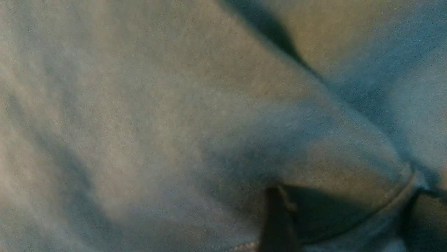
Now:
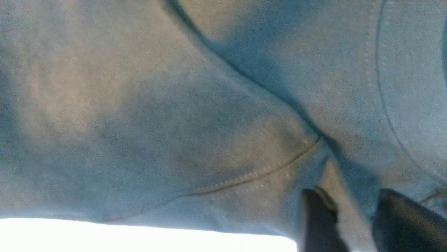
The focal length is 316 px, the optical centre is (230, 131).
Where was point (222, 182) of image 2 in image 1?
out of view
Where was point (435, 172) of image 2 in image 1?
out of view
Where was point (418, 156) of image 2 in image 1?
out of view
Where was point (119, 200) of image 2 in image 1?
out of view
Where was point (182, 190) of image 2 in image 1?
out of view
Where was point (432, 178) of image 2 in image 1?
out of view
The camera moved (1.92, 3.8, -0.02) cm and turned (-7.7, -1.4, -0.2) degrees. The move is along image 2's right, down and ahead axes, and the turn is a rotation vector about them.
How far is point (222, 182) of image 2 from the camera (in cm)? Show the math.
Same point in image 1: out of view, so can't triangulate
Depth ≈ 15.8 cm
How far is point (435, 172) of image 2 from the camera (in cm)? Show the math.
Same point in image 1: out of view, so can't triangulate
Depth ≈ 14.2 cm
